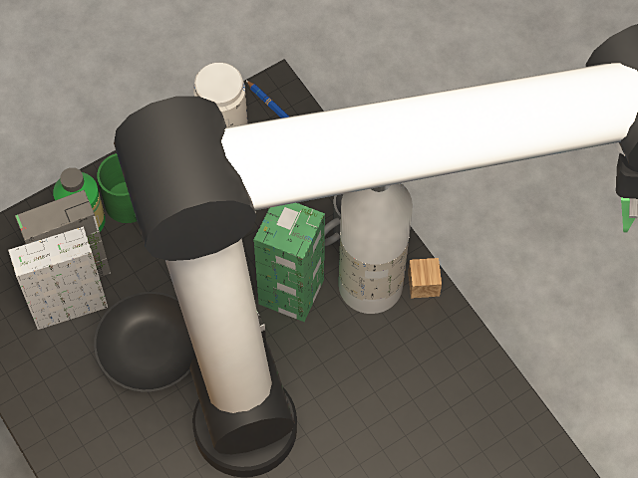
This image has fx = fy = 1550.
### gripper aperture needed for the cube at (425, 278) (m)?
approx. 0.04 m

